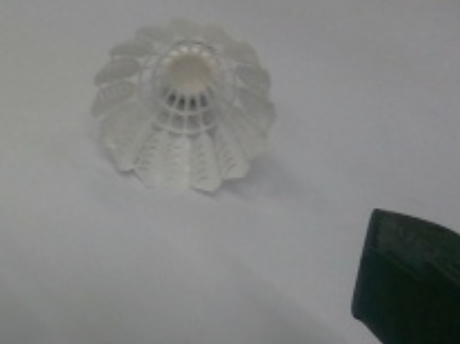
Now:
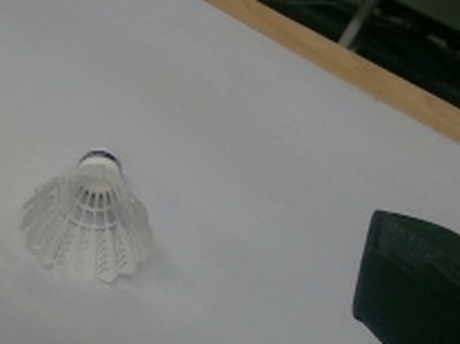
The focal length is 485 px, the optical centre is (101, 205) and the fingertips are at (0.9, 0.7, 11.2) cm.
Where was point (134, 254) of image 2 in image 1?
[245, 152]
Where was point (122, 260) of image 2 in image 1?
[227, 163]
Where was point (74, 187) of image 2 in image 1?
[158, 83]
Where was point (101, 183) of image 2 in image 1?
[193, 82]
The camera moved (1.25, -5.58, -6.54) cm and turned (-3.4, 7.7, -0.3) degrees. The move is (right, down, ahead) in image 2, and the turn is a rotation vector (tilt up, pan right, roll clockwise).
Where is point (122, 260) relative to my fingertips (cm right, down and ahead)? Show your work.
Match in image 1: (227, 163)
Lens distortion: small
Corrected for the turn = (227, 163) rotated by (3.4, -7.7, 0.3) degrees = (160, 136)
Parallax in y = 136 - 260 = -124 px
Pixels from centre = 136 - 205 = -69 px
Depth = (focal length * move down - pixels from centre * move ahead) / parallax = (485 * (-5.58) - (-69) * (-6.54)) / (-124) = (-2706.3 - 451.26) / (-124) = -3157.56 / (-124) = 25.5 cm
Right of the camera = (x - centre x) * depth / focal length = (122 - 101) * 25.5 / 485 = 1.1 cm
Down from the camera = (y - centre y) * depth / focal length = (260 - 205) * 25.5 / 485 = 2.9 cm
From the fingertips = (right, down, depth) - fingertips = (1.1, 2.9, 25.5) - (0.9, 0.7, 11.2) = (0.2, 2.2, 14.3) cm
Between the fingers? no
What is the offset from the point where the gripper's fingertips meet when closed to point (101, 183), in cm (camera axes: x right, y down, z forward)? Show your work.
Match in image 1: (193, 82)
Lens distortion: small
Corrected for the turn = (193, 82) rotated by (3.4, -7.7, 0.3) degrees = (128, 53)
Parallax in y = 53 - 183 = -130 px
Pixels from centre = 53 - 205 = -152 px
Depth = (focal length * move down - pixels from centre * move ahead) / parallax = (485 * (-5.58) - (-152) * (-6.54)) / (-130) = (-2706.3 - 994.08) / (-130) = -3700.38 / (-130) = 28.5 cm
Right of the camera = (x - centre x) * depth / focal length = (101 - 101) * 28.5 / 485 = 0.0 cm
Down from the camera = (y - centre y) * depth / focal length = (183 - 205) * 28.5 / 485 = -1.3 cm
From the fingertips = (right, down, depth) - fingertips = (0.0, -1.3, 28.5) - (0.9, 0.7, 11.2) = (-0.9, -2.0, 17.3) cm
Between the fingers? no
